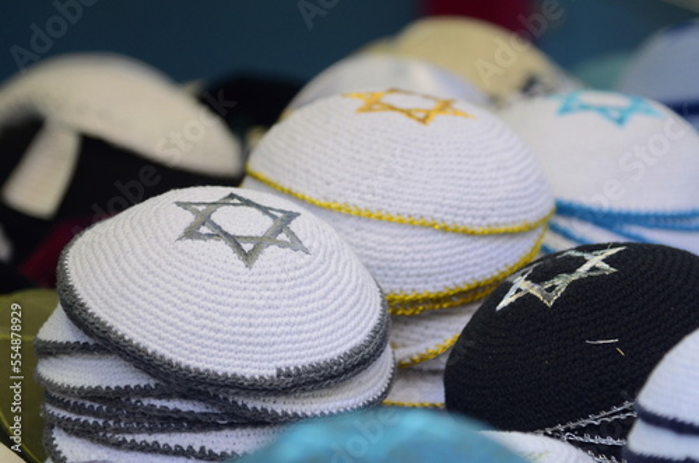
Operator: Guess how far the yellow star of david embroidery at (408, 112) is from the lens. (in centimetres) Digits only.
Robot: 83.1
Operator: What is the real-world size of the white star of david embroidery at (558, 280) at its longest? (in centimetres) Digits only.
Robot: 6.7
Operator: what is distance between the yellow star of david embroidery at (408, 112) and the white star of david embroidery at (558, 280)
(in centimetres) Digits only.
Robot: 15.9
